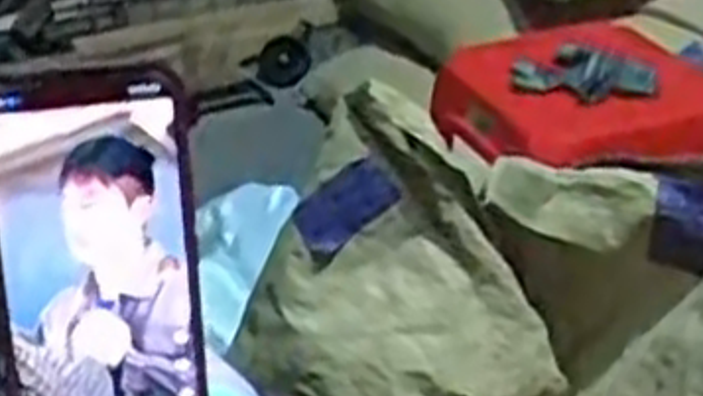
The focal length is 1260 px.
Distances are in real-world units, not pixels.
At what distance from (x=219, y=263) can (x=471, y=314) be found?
0.69 m

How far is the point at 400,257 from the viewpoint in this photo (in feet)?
3.70

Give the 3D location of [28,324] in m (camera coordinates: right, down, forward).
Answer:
(-0.122, 0.048, 0.468)

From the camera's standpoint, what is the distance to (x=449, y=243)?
1.12m

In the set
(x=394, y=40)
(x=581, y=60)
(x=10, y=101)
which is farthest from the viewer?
(x=394, y=40)

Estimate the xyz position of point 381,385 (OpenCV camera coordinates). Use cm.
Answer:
(2.7, 17.0, 113.8)

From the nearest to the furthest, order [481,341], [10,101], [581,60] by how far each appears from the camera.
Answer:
[10,101], [481,341], [581,60]

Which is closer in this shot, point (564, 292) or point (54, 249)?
point (54, 249)

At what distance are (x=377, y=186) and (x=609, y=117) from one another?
0.55 metres

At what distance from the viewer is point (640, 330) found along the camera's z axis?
1.18 m

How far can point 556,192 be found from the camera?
3.643ft

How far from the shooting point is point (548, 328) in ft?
3.85

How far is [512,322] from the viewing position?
114.1 cm

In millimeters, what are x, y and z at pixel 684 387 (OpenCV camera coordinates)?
(281, 160, 1072)

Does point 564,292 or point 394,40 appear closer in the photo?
point 564,292

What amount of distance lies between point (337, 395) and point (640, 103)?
2.054 ft

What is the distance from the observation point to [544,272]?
115.2cm

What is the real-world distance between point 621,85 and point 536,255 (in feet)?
1.59

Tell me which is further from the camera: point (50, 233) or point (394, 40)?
point (394, 40)

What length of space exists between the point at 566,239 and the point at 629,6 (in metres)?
1.10

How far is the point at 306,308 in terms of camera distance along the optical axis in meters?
1.16

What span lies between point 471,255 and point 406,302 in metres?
0.07

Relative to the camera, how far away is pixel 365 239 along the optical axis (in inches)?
44.26
